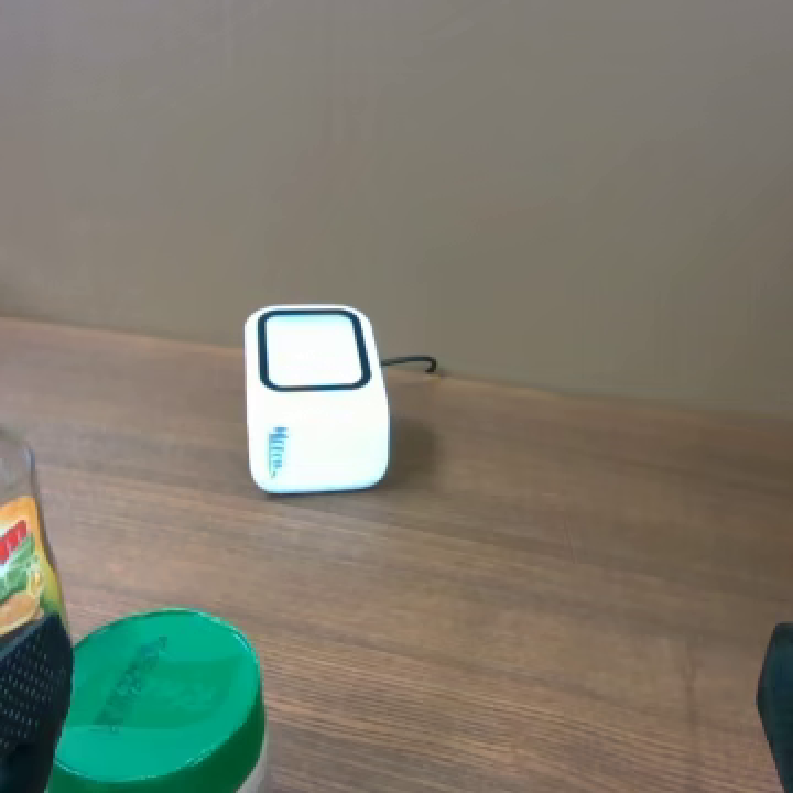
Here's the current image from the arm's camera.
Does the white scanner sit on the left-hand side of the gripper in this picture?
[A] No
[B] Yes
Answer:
[B]
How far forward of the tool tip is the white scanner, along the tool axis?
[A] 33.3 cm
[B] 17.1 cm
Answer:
[A]
